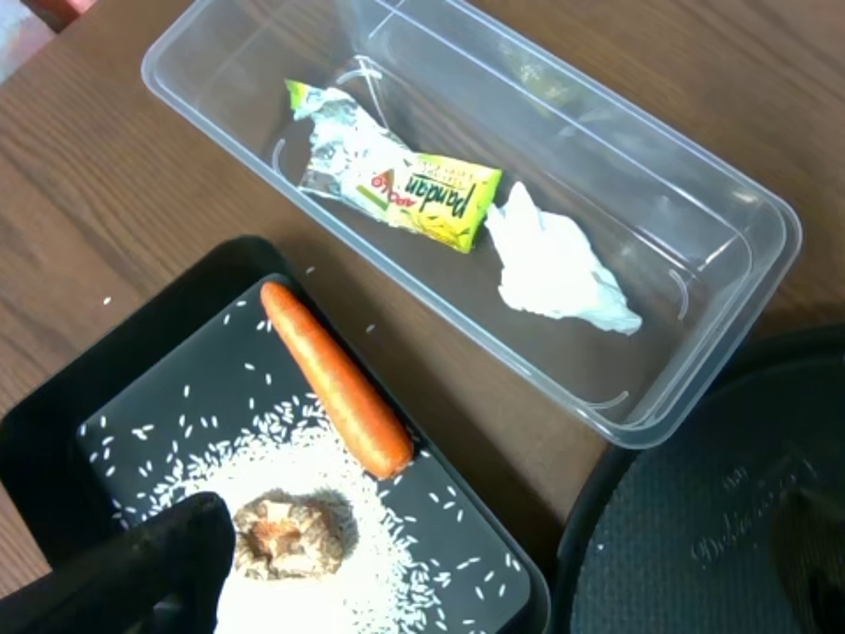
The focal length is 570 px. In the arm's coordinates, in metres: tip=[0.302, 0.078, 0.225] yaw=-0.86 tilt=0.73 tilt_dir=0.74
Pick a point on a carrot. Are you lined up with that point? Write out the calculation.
Carrot: pixel (370, 430)
Going straight down, the gripper lands at: (510, 489)
Gap right in the image: about -0.076 m
Gap up in the image: about 0.030 m
Image right, in the arm's axes = (cos(yaw), sin(yaw)) = (cos(-0.86), sin(-0.86)) = (0.652, -0.758)
Image up, in the arm's axes = (-sin(yaw), cos(yaw)) = (0.758, 0.652)
Move = gap right * image right + gap up * image up = -0.076 * (0.652, -0.758) + 0.030 * (0.758, 0.652) = (-0.027, 0.077) m
Target = tip + move = (0.302, 0.078) + (-0.027, 0.077) = (0.275, 0.155) m
Distance to move = sqrt((-0.027)^2 + 0.077^2) = 0.082 m
Lined up (within 0.02 m)? 0.082 >= 0.02, so no
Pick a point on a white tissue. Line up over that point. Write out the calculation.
White tissue: pixel (558, 284)
Going straight down, the gripper lands at: (510, 489)
Gap right in the image: about 0.026 m
Gap up in the image: about 0.108 m
Image right, in the arm's axes = (cos(yaw), sin(yaw)) = (cos(-0.86), sin(-0.86)) = (0.652, -0.758)
Image up, in the arm's axes = (-sin(yaw), cos(yaw)) = (0.758, 0.652)
Move = gap right * image right + gap up * image up = 0.026 * (0.652, -0.758) + 0.108 * (0.758, 0.652) = (0.099, 0.051) m
Target = tip + move = (0.302, 0.078) + (0.099, 0.051) = (0.401, 0.129) m
Distance to move = sqrt(0.099^2 + 0.051^2) = 0.111 m
Lined up before the move (within 0.02 m)? 0.111 >= 0.02, so no
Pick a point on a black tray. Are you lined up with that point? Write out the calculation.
Black tray: pixel (62, 492)
Going straight down, the gripper lands at: (510, 489)
Gap right in the image: about -0.257 m
Gap up in the image: about -0.006 m
Image right, in the arm's axes = (cos(yaw), sin(yaw)) = (cos(-0.86), sin(-0.86)) = (0.652, -0.758)
Image up, in the arm's axes = (-sin(yaw), cos(yaw)) = (0.758, 0.652)
Move = gap right * image right + gap up * image up = -0.257 * (0.652, -0.758) + (-0.006) * (0.758, 0.652) = (-0.172, 0.191) m
Target = tip + move = (0.302, 0.078) + (-0.172, 0.191) = (0.130, 0.269) m
Distance to move = sqrt((-0.172)^2 + 0.191^2) = 0.257 m
Lined up (within 0.02 m)? 0.257 >= 0.02, so no
